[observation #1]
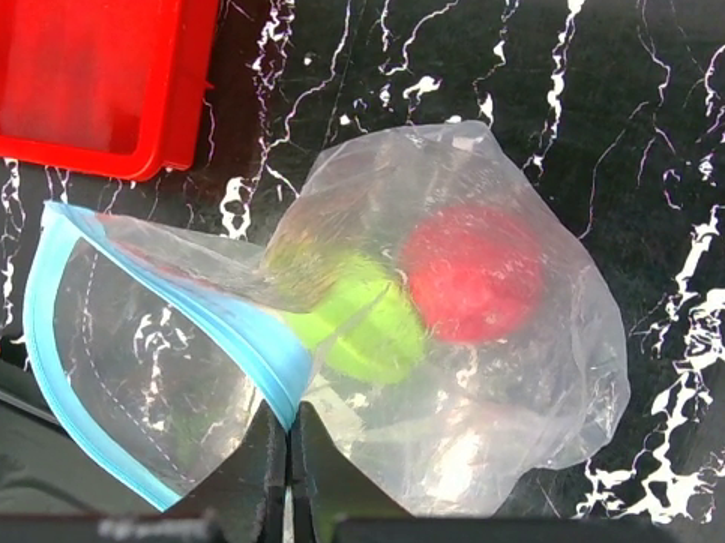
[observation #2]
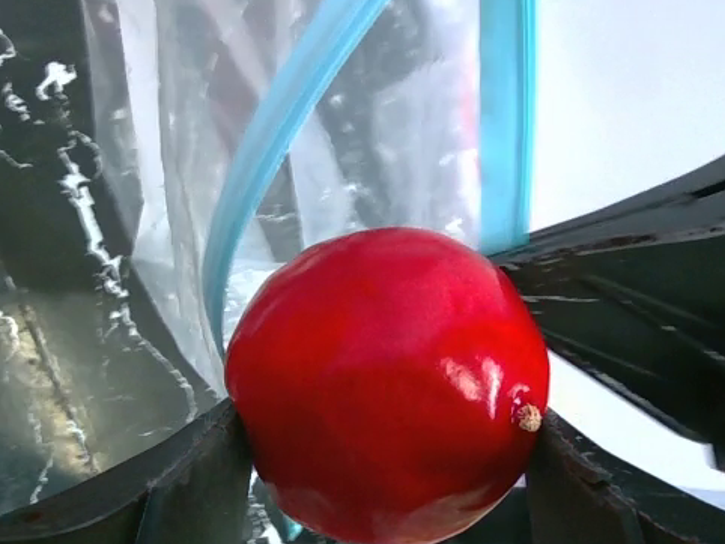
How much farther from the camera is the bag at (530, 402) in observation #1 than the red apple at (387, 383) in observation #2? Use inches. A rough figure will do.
10

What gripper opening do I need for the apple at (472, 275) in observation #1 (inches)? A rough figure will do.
3

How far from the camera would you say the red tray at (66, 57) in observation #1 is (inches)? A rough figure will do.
18

